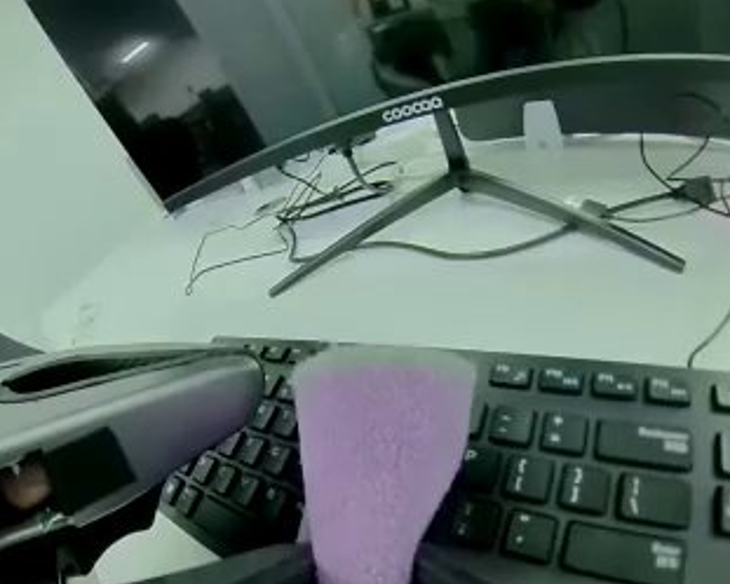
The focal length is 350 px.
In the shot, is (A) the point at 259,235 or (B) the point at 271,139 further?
(A) the point at 259,235

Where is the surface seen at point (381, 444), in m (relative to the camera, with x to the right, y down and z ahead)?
(0.005, 0.041, 0.090)

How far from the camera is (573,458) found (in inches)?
3.95

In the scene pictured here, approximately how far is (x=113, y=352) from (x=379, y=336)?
16.0 cm

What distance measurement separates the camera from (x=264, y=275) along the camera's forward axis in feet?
1.30

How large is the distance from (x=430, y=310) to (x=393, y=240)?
0.11 meters

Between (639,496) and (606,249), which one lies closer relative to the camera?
(639,496)

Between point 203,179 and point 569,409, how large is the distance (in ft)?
1.23

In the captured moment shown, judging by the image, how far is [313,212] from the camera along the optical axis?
50.4 cm

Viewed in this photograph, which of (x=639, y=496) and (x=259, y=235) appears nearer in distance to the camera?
(x=639, y=496)

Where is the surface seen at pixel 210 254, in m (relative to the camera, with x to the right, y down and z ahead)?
(-0.252, -0.067, 0.562)

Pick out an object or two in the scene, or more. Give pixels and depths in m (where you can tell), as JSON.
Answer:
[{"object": "keyboard", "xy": [710, 486]}, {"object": "cloth", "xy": [369, 451], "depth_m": 0.089}]

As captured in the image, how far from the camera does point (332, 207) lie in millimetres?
482

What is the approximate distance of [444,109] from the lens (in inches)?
9.41

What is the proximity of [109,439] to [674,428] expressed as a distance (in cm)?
17.3

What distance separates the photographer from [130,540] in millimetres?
172

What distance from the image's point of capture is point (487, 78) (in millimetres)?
218

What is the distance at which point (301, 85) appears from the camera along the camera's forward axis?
26.4 cm
